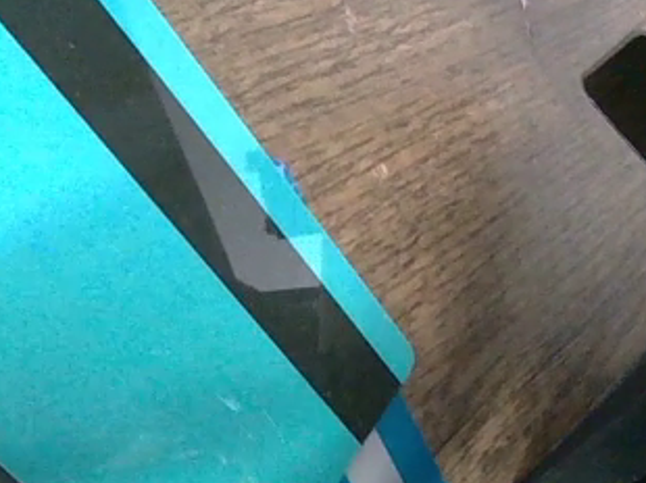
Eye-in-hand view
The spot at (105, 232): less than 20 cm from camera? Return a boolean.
true
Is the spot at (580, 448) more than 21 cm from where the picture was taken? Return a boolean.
false
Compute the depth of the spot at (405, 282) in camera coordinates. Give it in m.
0.136 m
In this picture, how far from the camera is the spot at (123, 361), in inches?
4.0 in
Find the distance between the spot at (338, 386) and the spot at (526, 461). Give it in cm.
5.0 cm
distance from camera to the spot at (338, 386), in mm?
123 mm
